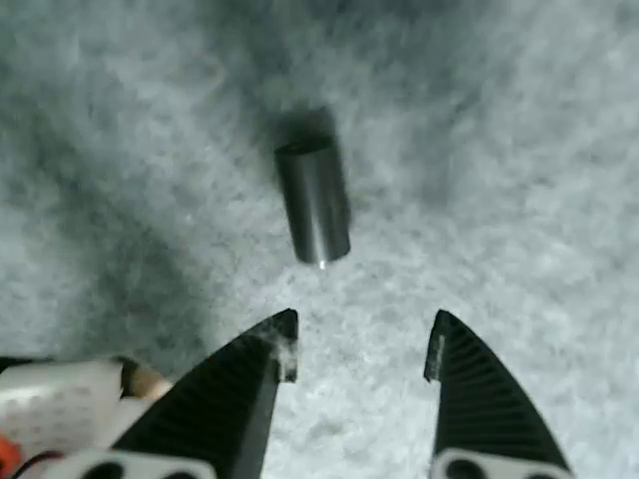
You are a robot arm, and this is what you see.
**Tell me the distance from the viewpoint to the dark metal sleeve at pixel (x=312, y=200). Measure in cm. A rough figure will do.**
13 cm

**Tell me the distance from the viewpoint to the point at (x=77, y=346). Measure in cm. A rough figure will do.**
18 cm

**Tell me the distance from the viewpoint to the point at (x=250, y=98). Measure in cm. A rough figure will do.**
13 cm

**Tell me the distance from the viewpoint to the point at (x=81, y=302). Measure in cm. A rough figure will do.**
17 cm

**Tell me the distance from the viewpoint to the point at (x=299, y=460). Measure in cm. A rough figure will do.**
19 cm

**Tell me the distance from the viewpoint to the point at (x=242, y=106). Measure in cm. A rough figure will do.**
13 cm

